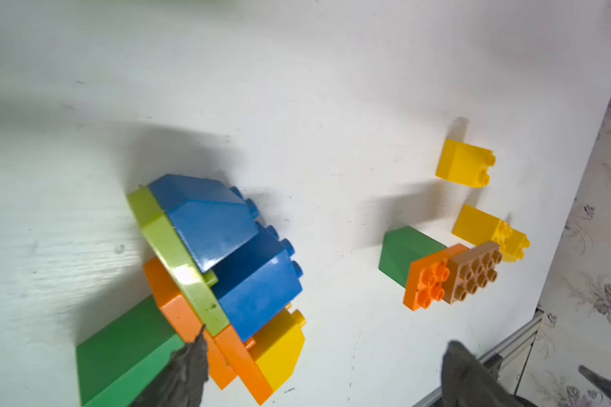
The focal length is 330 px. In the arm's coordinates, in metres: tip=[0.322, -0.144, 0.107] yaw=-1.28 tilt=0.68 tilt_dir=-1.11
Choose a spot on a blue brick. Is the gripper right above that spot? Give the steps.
Blue brick: at (209, 213)
Where the gripper would land: (228, 249)
Error right in the image ≈ -0.005 m
Error up in the image ≈ 0.018 m
Image right, in the arm's axes = (cos(yaw), sin(yaw)) = (cos(-1.28), sin(-1.28)) = (0.287, -0.958)
Image up, in the arm's axes = (-sin(yaw), cos(yaw)) = (0.958, 0.287)
Move = error right × image right + error up × image up = -0.005 × (0.287, -0.958) + 0.018 × (0.958, 0.287) = (0.016, 0.010) m
New position = tip + move = (0.322, -0.144) + (0.016, 0.010) = (0.338, -0.134) m
Distance to move = √(0.016² + 0.010²) = 0.019 m
Lined up (within 0.02 m)? 0.019 < 0.02, so yes
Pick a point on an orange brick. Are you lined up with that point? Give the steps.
Orange brick: at (428, 271)
Where the gripper would land: (228, 249)
Error right in the image ≈ 0.133 m
Error up in the image ≈ -0.063 m
Image right, in the arm's axes = (cos(yaw), sin(yaw)) = (cos(-1.28), sin(-1.28)) = (0.287, -0.958)
Image up, in the arm's axes = (-sin(yaw), cos(yaw)) = (0.958, 0.287)
Move = error right × image right + error up × image up = 0.133 × (0.287, -0.958) + (-0.063) × (0.958, 0.287) = (-0.022, -0.145) m
New position = tip + move = (0.322, -0.144) + (-0.022, -0.145) = (0.300, -0.289) m
Distance to move = √((-0.022)² + (-0.145)²) = 0.147 m
Lined up (within 0.02 m)? 0.147 ≥ 0.02, so no
